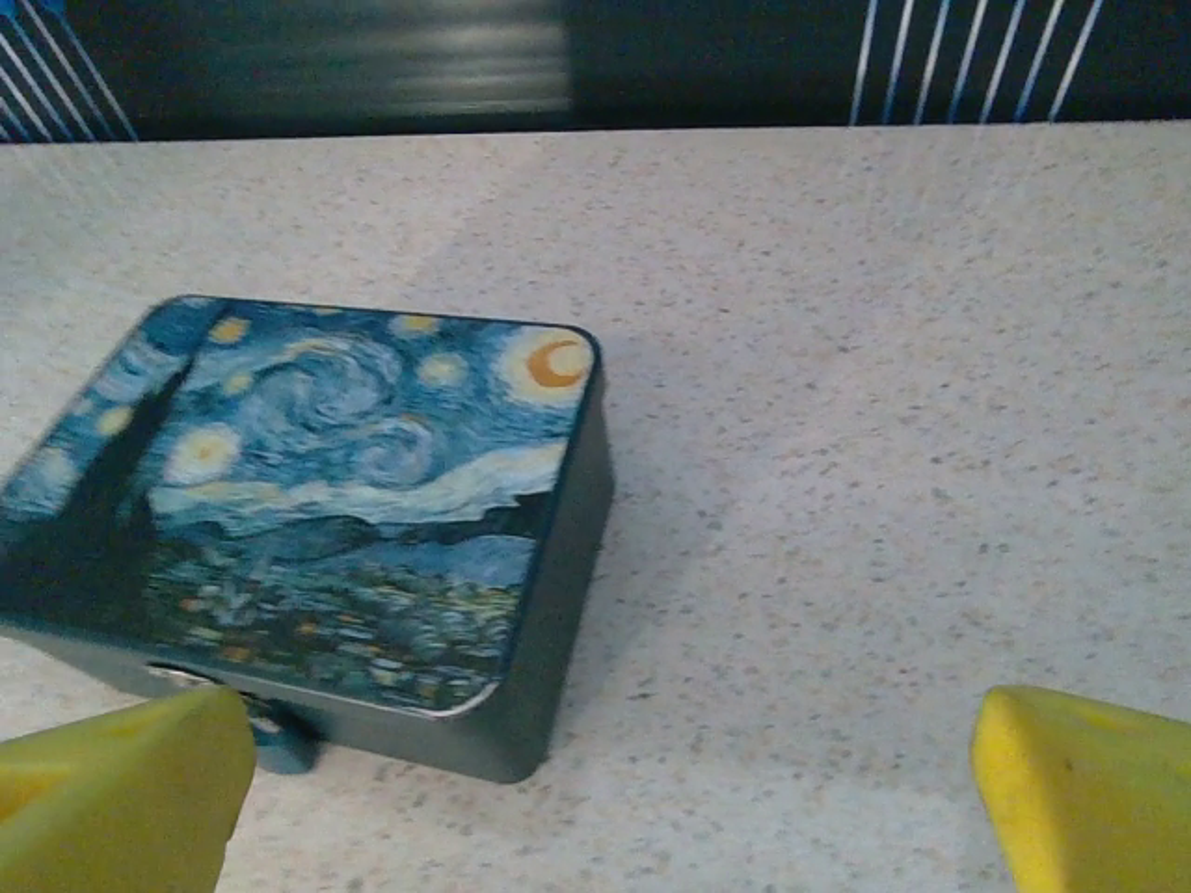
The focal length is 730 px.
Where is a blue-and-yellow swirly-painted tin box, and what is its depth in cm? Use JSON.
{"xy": [332, 512], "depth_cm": 20.3}
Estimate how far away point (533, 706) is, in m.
0.20
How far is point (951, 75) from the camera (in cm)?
40.6
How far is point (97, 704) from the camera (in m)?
0.26
